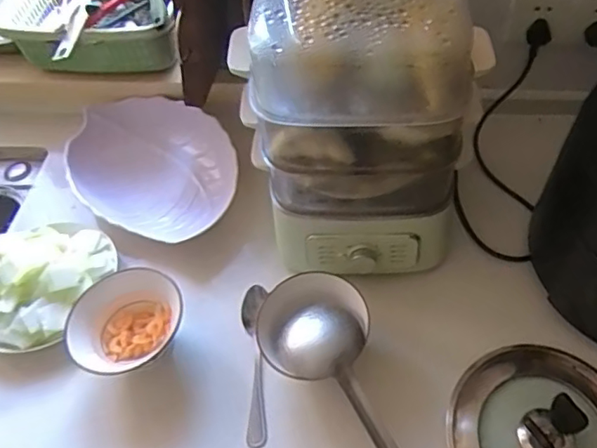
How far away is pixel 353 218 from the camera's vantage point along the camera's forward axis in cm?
64.1

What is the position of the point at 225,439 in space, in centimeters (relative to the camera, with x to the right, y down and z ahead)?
(-7.4, 22.7, 62.8)

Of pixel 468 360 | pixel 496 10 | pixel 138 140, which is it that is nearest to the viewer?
pixel 468 360

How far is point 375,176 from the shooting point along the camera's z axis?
59.8 centimetres

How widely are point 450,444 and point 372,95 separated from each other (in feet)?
1.245

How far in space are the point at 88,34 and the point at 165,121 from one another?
0.494ft

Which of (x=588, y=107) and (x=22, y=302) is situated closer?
(x=588, y=107)

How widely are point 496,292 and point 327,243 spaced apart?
0.708ft

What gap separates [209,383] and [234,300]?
0.101m

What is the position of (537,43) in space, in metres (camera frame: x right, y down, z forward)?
(0.340, -0.258, 0.730)

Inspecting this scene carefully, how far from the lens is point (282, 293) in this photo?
0.644 metres

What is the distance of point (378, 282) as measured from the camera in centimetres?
69.4

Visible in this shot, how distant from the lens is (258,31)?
20.19 inches

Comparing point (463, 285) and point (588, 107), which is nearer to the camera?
point (588, 107)

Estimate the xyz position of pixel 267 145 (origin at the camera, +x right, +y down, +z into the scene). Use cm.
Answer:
(-3.2, -8.6, 60.1)

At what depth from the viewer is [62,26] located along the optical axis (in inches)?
30.92

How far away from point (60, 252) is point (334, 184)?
0.353m

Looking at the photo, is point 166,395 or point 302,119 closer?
point 302,119

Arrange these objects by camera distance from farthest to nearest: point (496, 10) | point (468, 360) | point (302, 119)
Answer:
point (496, 10), point (468, 360), point (302, 119)

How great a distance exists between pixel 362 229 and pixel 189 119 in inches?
12.65

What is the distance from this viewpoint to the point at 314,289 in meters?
0.638

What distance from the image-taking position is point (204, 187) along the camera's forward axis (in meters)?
0.813

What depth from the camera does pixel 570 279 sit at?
560mm
